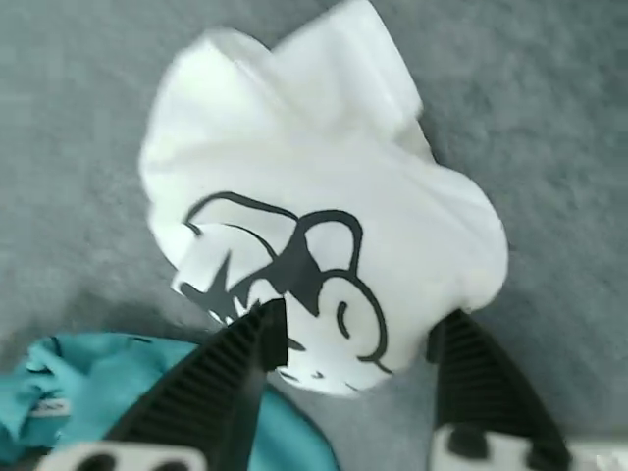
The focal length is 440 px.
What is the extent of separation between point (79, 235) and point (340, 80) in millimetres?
199

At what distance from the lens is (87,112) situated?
28.4cm

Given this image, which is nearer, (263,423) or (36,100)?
(263,423)

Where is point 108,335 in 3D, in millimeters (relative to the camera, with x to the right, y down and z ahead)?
(-118, 57, 258)

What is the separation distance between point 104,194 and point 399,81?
0.195 metres

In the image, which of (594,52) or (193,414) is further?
(594,52)

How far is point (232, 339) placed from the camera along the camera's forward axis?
112 mm

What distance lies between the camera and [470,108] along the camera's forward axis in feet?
0.728

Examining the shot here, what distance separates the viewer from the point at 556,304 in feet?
0.717

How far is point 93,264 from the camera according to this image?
291mm

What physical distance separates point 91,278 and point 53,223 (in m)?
0.046

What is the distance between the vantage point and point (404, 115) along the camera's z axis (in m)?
0.212

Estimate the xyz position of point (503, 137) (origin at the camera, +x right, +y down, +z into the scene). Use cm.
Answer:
(9.4, -4.8, 21.9)

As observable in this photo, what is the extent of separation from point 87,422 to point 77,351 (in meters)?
0.039

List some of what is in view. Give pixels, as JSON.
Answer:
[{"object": "white shirt", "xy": [324, 177]}]

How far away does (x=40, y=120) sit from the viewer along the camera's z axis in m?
0.295

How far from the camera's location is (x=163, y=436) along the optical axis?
0.270 ft
